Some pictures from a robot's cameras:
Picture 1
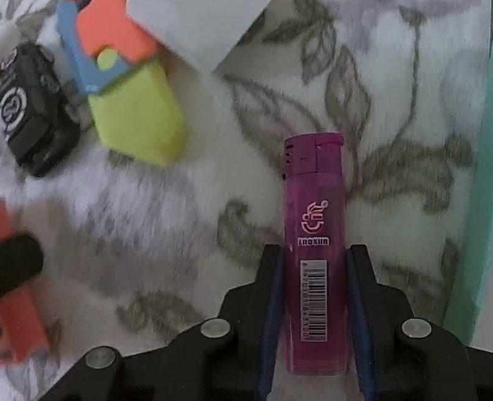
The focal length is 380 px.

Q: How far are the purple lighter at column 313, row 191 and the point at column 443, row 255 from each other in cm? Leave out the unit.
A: 5.2
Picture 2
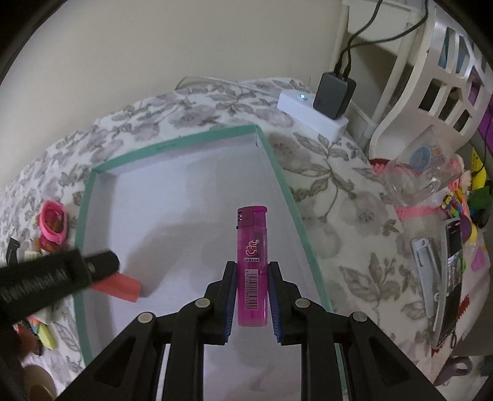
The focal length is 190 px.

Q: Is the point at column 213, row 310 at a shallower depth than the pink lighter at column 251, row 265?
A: Yep
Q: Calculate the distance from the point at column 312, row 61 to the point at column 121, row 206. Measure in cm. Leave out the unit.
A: 50.3
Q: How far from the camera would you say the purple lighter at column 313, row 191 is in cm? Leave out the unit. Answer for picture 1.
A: 11.5
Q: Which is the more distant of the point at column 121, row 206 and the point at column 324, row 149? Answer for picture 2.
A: point at column 324, row 149
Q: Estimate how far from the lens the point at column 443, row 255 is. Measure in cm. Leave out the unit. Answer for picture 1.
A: 11.7
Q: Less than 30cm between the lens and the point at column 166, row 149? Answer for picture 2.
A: Yep
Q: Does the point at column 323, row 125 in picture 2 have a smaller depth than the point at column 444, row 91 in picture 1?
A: Nope
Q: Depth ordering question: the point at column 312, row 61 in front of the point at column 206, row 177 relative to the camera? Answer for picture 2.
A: Nope
